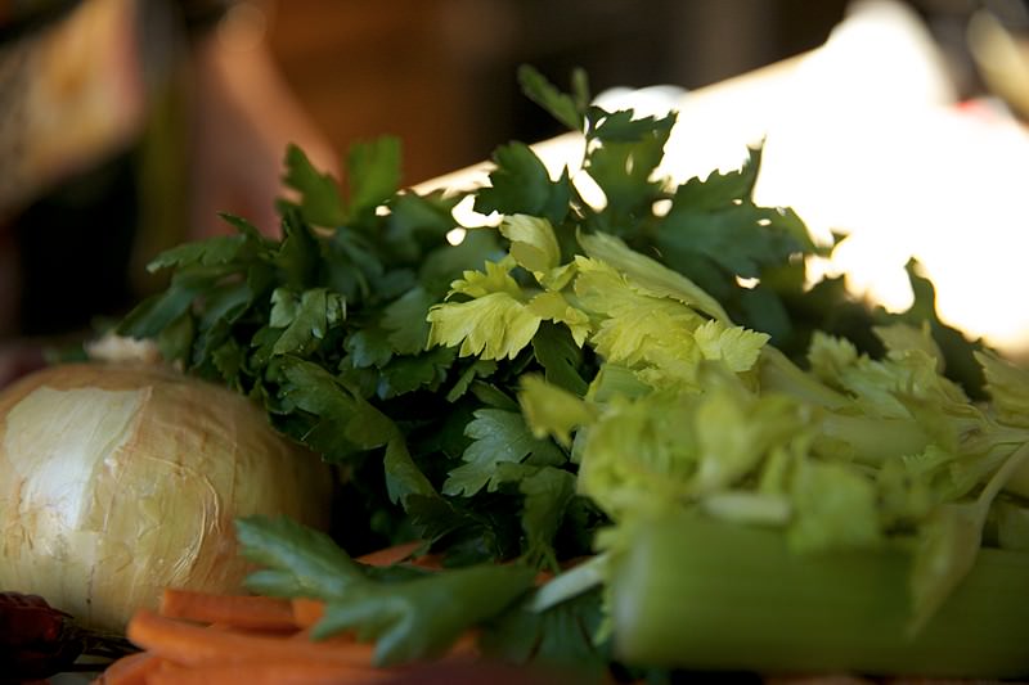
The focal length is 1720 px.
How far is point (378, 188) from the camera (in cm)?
61.5
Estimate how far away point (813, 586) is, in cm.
44.1
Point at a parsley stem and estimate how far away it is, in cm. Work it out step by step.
Position in the image: (570, 584)
Endpoints: (529, 608), (606, 562)
Apparent size = √((606 − 529)² + (608 − 562)²) = 90 px
Physical size ≈ 2.4 cm
Depth = focal length × physical size ÷ apparent size = 1720 × 2.4 ÷ 90 = 45.9 cm
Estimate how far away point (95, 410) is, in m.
0.555
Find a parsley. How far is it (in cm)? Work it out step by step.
Position in the image: (569, 382)
Endpoints: (125, 330), (1019, 414)
Apparent size = √((1019 − 125)² + (414 − 330)²) = 898 px
Physical size ≈ 27.6 cm
Depth = focal length × physical size ÷ apparent size = 1720 × 27.6 ÷ 898 = 52.9 cm
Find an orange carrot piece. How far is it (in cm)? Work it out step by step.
Position in the image: (270, 674)
Endpoints: (147, 681), (394, 674)
Apparent size = √((394 − 147)² + (681 − 674)²) = 247 px
Physical size ≈ 6.5 cm
Depth = focal length × physical size ÷ apparent size = 1720 × 6.5 ÷ 247 = 45.3 cm
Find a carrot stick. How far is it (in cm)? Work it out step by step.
Position in the image: (233, 645)
Endpoints: (127, 635), (369, 658)
Apparent size = √((369 − 127)² + (658 − 635)²) = 243 px
Physical size ≈ 6.6 cm
Depth = focal length × physical size ÷ apparent size = 1720 × 6.6 ÷ 243 = 46.7 cm
